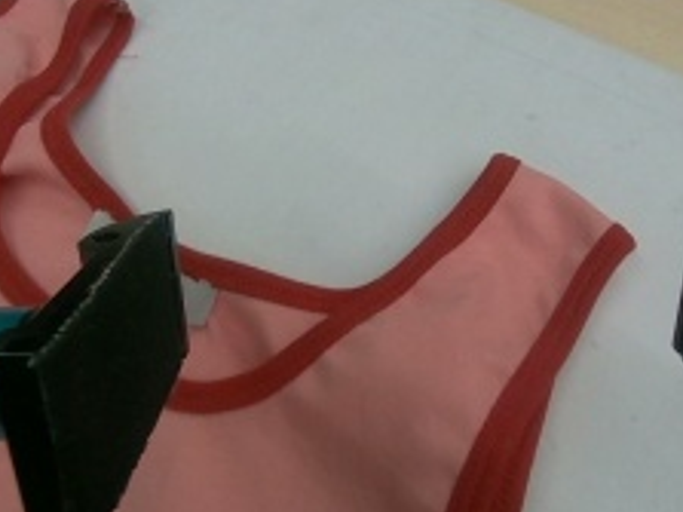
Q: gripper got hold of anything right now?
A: No, the jaws look open with nothing gripped, though I can't tell if the left one is touching what's below it.
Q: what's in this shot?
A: A pink sleeveless top with red trim is lying on a whitish surface, with dark gripper fingers at the left and right edges.
Q: Find the distance between point (669,265) and the camera.
A: About 21 cm
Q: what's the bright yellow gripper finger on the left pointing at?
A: The finger on the left is black, not yellow, and it's over the pink fabric near the neckline.
Q: Check which of the ribbed red strap at (528,268) and point (96,151) is farther from the camera.
A: Point (96,151)
Q: How far from the ribbed red strap at (528,268) is point (540,142)?
A: About 6 cm
